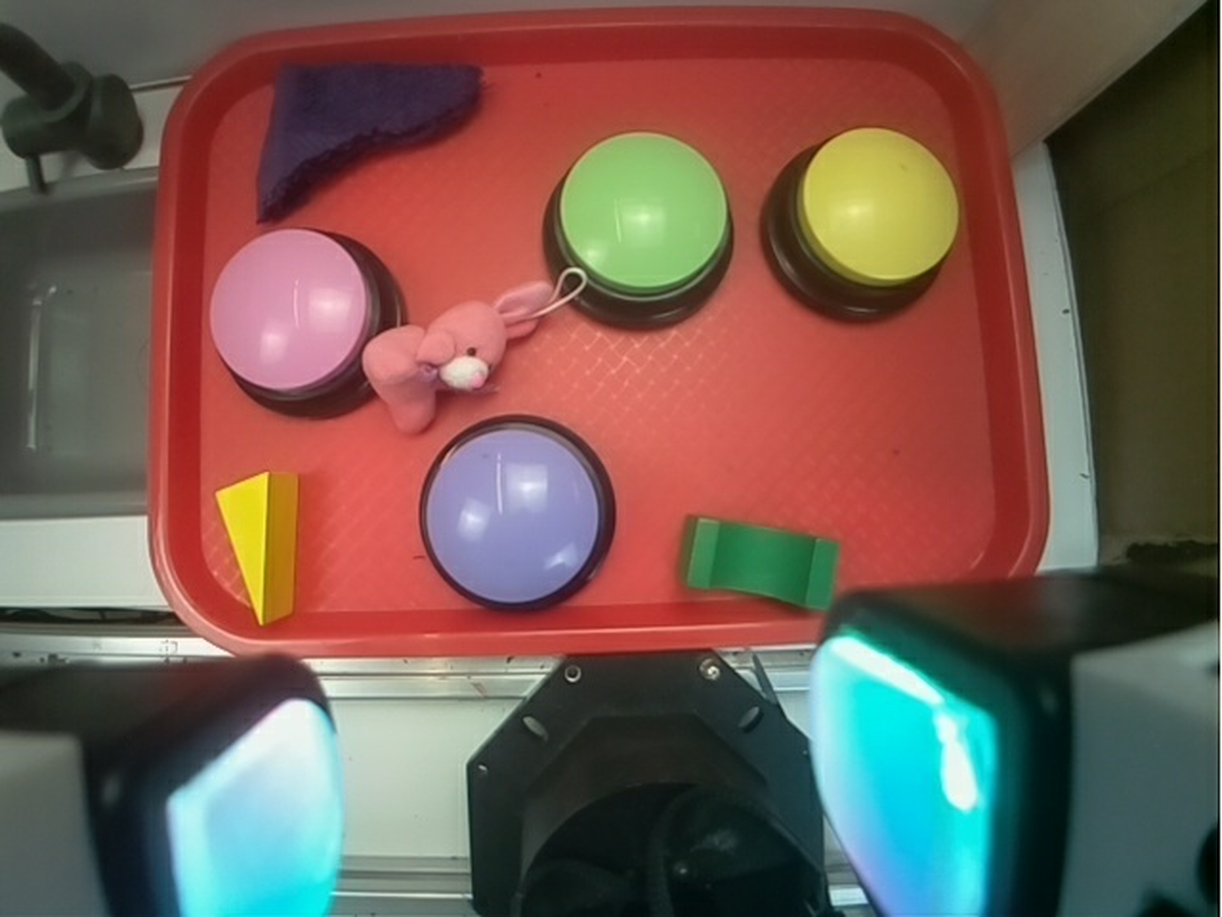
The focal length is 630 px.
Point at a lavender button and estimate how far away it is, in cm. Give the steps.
Location: (516, 509)
Edges: (421, 512), (613, 512)
Size in pixels = 613 - 421 = 192 px
Actual size ≈ 8.0 cm
Distance = focal length * actual size / size in pixels = 630 * 8.0 / 192 = 26.2 cm
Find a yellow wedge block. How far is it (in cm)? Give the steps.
Location: (262, 539)
Edges: (253, 478), (293, 600)
Size in pixels = sqrt((293 - 253)^2 + (600 - 478)^2) = 128 px
Actual size ≈ 5.8 cm
Distance = focal length * actual size / size in pixels = 630 * 5.8 / 128 = 28.5 cm
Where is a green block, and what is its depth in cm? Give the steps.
Location: (760, 562)
Edges: (681, 549), (835, 577)
Size in pixels = sqrt((835 - 681)^2 + (577 - 549)^2) = 157 px
Actual size ≈ 6.6 cm
Distance = focal length * actual size / size in pixels = 630 * 6.6 / 157 = 26.5 cm
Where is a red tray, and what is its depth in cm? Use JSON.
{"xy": [898, 478], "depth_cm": 29.1}
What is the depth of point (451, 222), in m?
0.298
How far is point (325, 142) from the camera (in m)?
0.289
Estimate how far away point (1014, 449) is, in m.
0.285
